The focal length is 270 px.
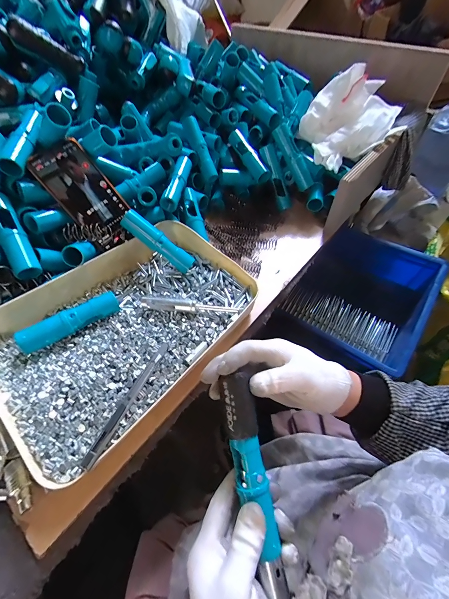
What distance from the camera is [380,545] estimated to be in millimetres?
197

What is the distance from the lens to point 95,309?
34.9cm

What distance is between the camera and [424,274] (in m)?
0.633

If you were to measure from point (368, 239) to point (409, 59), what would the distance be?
36.1cm

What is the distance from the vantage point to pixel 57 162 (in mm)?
374

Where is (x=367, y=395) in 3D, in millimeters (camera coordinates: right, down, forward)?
(180, 121, 336)

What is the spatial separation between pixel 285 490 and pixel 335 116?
68.0 cm

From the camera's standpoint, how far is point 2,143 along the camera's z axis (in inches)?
14.21

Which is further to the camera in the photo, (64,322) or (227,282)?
(227,282)

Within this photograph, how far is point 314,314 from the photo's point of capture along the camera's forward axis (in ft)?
2.232

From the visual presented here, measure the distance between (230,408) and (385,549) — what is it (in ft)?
0.491

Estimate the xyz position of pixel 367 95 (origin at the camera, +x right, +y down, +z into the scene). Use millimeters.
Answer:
(282, -404, 526)

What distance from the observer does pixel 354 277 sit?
733 millimetres

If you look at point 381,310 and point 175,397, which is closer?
point 175,397

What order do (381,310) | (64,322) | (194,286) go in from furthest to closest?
1. (381,310)
2. (194,286)
3. (64,322)

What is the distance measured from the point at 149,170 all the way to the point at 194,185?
0.319 ft

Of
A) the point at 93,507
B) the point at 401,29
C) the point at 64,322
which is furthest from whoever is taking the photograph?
the point at 401,29

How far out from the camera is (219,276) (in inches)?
15.97

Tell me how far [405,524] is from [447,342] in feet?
1.735

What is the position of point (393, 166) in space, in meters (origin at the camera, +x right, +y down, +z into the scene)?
(0.354, -0.278, 0.557)

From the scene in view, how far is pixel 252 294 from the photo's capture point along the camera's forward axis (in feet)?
1.278

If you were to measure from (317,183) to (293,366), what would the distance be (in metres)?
0.398
